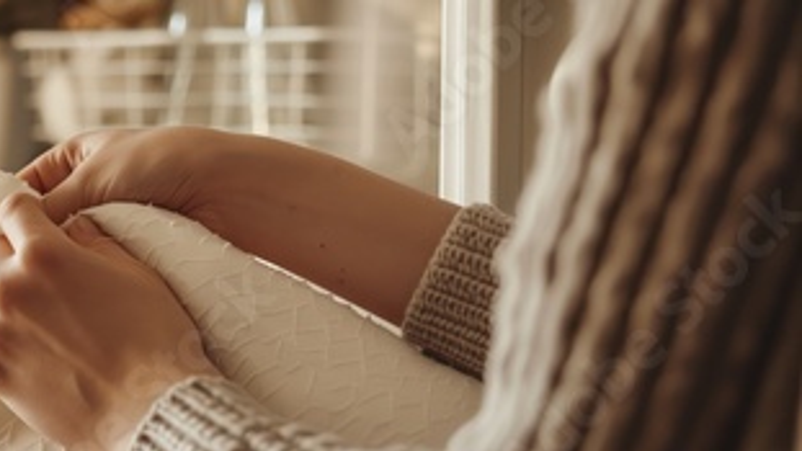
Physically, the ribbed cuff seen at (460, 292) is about 0.08 m in length.
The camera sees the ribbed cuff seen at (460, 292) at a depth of 1.29 m.
